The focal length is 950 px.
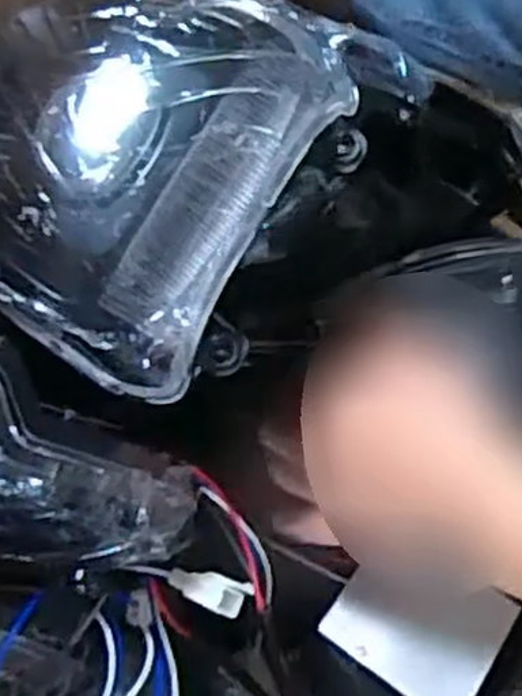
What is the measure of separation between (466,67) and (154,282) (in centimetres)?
20.1

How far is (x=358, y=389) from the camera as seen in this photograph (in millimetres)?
400

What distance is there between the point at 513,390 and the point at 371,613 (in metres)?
0.124

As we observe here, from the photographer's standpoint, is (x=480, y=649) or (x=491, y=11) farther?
(x=480, y=649)

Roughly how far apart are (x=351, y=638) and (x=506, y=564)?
13.9 cm

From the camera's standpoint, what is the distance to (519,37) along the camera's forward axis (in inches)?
15.21

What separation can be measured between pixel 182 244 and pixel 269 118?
1.85 inches

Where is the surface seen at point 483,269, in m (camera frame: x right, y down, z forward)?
(0.100, -0.035, 0.424)

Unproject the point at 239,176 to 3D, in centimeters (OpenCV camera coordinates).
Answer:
(-0.6, -5.3, 28.6)

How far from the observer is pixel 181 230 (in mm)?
284

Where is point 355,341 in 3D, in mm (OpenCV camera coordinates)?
(41, -3, 411)

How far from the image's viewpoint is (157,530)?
0.338 m

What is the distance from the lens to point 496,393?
1.303ft

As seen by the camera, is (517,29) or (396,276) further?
(396,276)

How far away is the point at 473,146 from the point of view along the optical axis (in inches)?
18.47

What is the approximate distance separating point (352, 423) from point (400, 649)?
0.113 meters

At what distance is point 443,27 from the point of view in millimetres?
389

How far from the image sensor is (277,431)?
40.4cm

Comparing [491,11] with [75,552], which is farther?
[491,11]

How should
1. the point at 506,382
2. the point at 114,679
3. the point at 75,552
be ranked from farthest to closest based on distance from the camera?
the point at 506,382
the point at 114,679
the point at 75,552

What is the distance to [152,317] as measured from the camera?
0.285 m

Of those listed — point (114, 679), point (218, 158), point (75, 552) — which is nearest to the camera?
point (218, 158)

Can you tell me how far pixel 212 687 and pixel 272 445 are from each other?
0.334 feet
